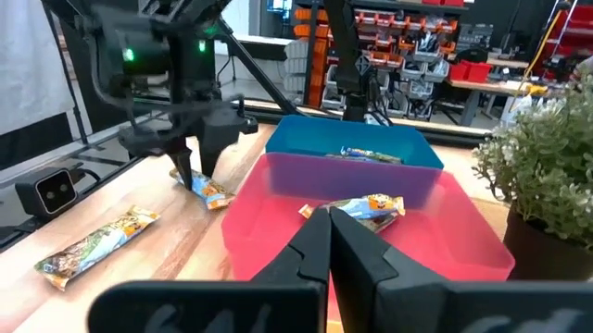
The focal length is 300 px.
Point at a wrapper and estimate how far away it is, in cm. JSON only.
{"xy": [62, 266], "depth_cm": 27.6}
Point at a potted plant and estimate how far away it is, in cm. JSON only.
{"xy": [534, 157], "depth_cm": 24.7}
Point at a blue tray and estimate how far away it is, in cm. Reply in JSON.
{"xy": [308, 135], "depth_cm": 58.5}
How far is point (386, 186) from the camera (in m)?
0.419
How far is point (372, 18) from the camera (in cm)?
208.7
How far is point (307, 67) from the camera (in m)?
2.705
